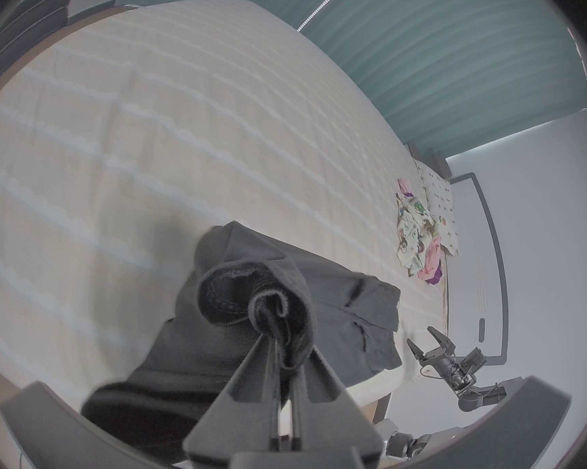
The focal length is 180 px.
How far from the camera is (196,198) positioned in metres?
0.177

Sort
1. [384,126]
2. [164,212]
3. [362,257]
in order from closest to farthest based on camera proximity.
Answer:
[164,212] → [362,257] → [384,126]

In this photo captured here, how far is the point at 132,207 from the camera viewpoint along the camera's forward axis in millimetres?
132

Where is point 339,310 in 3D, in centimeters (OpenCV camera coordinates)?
(7.3, 11.8, 26.1)

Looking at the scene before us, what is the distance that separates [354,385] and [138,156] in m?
0.463

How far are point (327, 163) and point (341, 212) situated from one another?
109 mm

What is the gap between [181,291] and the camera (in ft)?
0.480

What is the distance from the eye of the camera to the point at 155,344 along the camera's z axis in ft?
0.383

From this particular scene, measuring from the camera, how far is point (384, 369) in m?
0.342

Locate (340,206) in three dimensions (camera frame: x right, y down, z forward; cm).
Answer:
(9.4, -5.6, 34.8)

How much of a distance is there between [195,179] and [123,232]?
9.5 cm

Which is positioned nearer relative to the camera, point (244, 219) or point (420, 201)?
point (244, 219)

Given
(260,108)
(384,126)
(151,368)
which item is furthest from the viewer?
(384,126)

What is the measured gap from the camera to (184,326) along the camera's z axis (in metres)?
0.133

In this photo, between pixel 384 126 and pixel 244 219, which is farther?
pixel 384 126

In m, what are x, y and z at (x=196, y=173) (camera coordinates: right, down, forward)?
(-0.111, -0.072, 0.182)

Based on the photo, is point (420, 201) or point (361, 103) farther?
point (361, 103)

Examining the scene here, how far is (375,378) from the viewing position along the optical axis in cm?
31.4

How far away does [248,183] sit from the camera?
22.5 cm

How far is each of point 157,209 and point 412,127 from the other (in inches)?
76.10

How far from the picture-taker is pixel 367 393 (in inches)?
11.29

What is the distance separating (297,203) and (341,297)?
0.541 feet

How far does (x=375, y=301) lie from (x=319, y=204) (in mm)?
217
